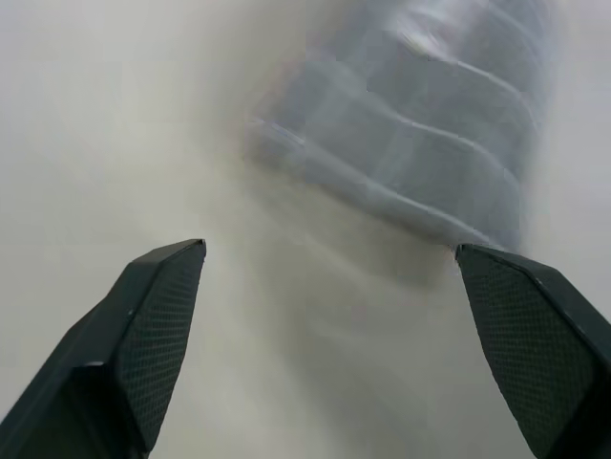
lens-to-point (x=129, y=440) distance ... 6.4 cm.
point (x=504, y=316) depth value ... 7.8 cm.
Distance (point (x=153, y=288), point (x=512, y=318)) ... 7.0 cm.
point (x=153, y=288) z-depth ... 6.8 cm.
spatial distance point (x=504, y=316) to point (x=129, y=440) ... 7.5 cm.
distance from camera to point (x=526, y=431) ... 7.1 cm.
depth to point (x=512, y=318) ... 7.5 cm.
point (x=169, y=340) range from camera ... 7.6 cm.
